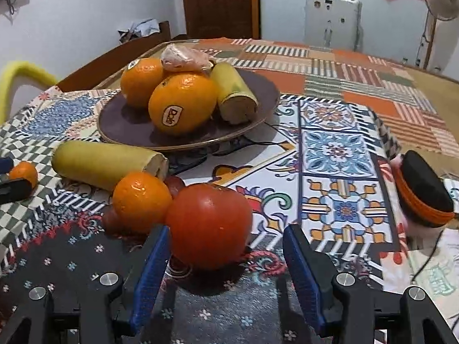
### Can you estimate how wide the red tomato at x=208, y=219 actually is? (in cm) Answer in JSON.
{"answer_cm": 4.3}

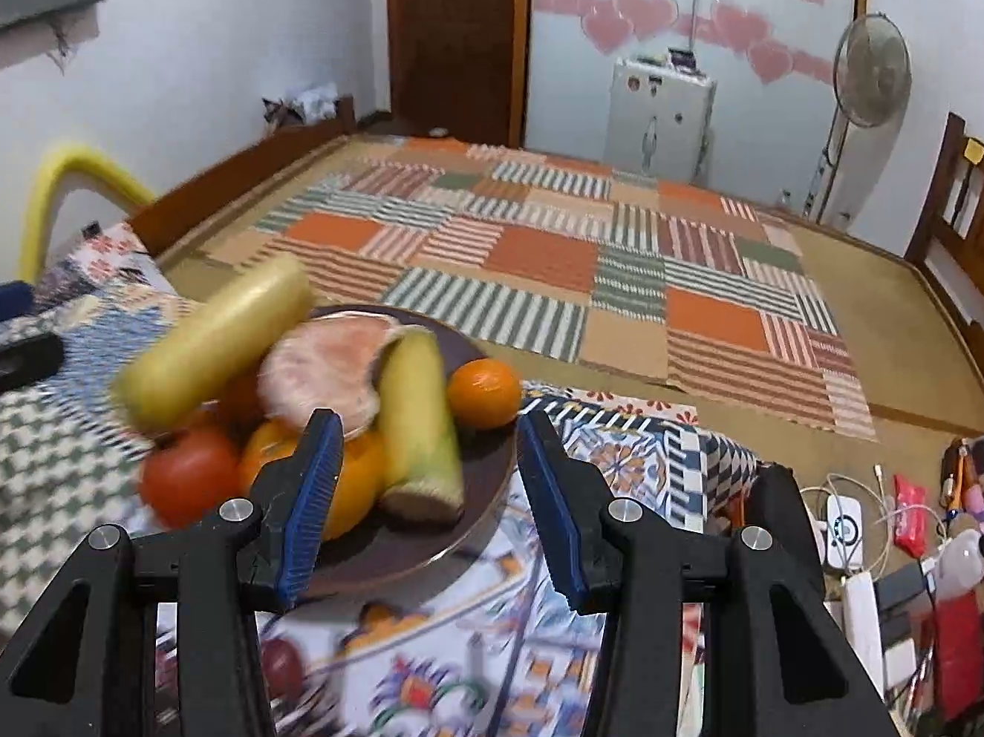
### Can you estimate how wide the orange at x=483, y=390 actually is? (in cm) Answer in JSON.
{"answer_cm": 3.5}

